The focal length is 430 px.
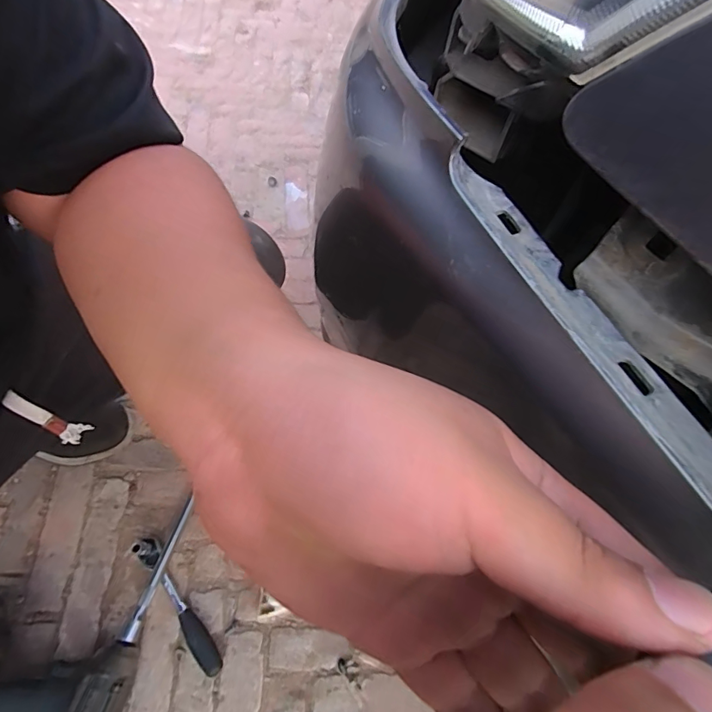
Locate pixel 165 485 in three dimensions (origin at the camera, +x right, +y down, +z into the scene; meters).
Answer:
(-0.294, 0.199, 0.665)

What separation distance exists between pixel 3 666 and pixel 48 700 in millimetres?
106

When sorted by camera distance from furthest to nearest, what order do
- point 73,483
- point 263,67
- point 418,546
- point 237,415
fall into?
1. point 263,67
2. point 73,483
3. point 237,415
4. point 418,546

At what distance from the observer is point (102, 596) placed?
587 millimetres

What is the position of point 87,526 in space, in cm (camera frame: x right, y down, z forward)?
(-39.0, 24.7, 62.7)

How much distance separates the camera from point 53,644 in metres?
0.565

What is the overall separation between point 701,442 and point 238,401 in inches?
5.60

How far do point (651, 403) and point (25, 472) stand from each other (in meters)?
0.804

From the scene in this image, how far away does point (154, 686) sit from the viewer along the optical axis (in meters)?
0.545

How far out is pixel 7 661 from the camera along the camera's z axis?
547 mm

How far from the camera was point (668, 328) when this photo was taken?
176mm

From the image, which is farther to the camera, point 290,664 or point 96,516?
point 96,516

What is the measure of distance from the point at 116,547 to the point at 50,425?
369mm

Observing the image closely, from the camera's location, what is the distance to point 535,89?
17.2cm

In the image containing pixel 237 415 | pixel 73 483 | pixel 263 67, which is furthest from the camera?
pixel 263 67

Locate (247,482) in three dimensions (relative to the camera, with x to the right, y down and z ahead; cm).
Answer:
(-2.7, 3.2, 10.8)

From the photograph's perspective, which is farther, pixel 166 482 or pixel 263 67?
pixel 263 67

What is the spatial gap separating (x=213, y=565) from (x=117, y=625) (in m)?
0.134

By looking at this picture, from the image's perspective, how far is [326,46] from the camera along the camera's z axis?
139.9cm

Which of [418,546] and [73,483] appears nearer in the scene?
[418,546]

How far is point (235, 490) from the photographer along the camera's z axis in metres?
0.110

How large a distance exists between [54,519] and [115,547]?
4.05 inches

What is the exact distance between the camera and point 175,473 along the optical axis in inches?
26.56
